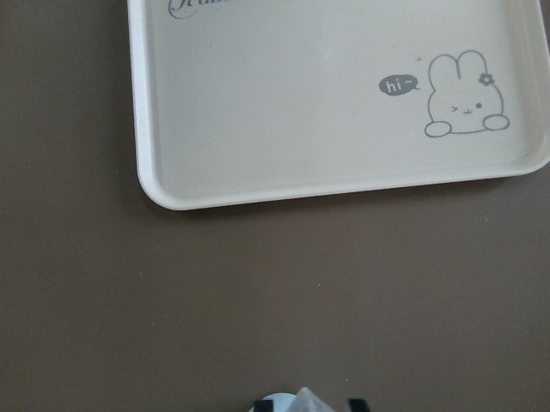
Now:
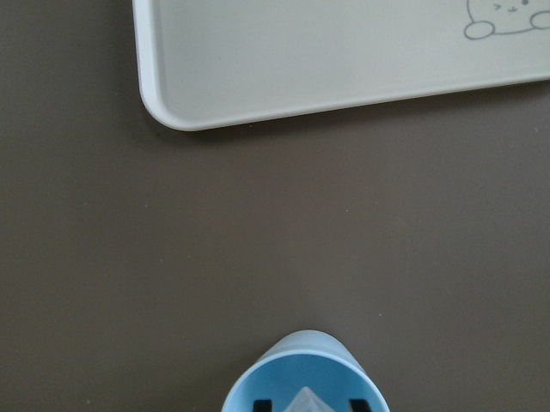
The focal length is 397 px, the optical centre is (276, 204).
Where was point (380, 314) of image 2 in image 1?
[345, 380]
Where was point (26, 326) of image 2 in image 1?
[30, 379]
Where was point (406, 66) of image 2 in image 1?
[373, 159]
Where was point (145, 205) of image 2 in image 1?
[139, 274]
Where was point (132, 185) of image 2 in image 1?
[128, 255]
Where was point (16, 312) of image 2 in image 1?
[21, 367]
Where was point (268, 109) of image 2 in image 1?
[251, 192]
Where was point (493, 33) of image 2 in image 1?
[450, 132]
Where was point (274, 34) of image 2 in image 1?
[258, 125]
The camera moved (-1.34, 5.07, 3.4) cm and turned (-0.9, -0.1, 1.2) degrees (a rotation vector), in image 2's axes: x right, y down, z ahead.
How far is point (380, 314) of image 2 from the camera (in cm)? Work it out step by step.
In image 1: (345, 380)
Lens distortion: small
Corrected for the turn = (345, 380) rotated by (0.9, 0.1, -1.2) degrees = (349, 371)
Disparity in y = 371 − 314 = 57 px
Pixels from centre = 371 − 204 = 167 px
Depth = (focal length × move down − pixels from centre × move ahead) / disparity = (397 × 5.07 − 167 × 3.4) / 57 = (2012.79 − 567.8) / 57 = 1444.99 / 57 = 25.4 cm
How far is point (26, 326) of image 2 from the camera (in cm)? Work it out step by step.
In image 1: (30, 379)
Lens distortion: small
Corrected for the turn = (30, 379) rotated by (0.9, 0.1, -1.2) degrees = (36, 376)
Disparity in y = 376 − 326 = 50 px
Pixels from centre = 376 − 204 = 172 px
Depth = (focal length × move down − pixels from centre × move ahead) / disparity = (397 × 5.07 − 172 × 3.4) / 50 = (2012.79 − 584.8) / 50 = 1427.99 / 50 = 28.6 cm
